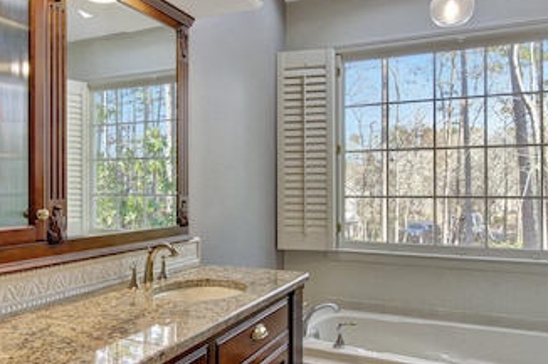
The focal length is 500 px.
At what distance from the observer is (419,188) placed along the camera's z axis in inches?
132

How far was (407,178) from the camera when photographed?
133 inches

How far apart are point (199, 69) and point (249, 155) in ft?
2.42

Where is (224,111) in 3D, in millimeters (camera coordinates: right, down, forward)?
(-288, -389, 2722)

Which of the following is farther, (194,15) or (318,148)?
(318,148)

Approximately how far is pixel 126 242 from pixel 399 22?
2328 mm

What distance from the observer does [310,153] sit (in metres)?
3.39

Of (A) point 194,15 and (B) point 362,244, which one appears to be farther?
(B) point 362,244

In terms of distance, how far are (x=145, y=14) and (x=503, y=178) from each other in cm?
233

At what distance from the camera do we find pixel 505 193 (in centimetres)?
321

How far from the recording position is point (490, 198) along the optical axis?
127 inches

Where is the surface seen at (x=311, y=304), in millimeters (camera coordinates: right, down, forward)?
(229, 824, 3401)

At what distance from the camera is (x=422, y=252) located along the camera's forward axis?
3.31 meters

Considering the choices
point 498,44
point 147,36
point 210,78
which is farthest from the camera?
point 498,44

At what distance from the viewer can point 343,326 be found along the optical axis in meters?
3.17

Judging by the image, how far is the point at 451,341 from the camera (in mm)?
3122

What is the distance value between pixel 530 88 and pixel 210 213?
2.03 metres

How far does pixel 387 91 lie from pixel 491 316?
59.6 inches

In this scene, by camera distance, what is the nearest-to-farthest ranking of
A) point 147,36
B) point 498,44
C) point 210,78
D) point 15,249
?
point 15,249
point 147,36
point 210,78
point 498,44

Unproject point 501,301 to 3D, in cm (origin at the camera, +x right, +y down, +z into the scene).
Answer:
(130, 70, 315)

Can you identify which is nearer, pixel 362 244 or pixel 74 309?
pixel 74 309

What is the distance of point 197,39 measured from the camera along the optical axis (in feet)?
8.00

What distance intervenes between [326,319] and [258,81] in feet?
5.08
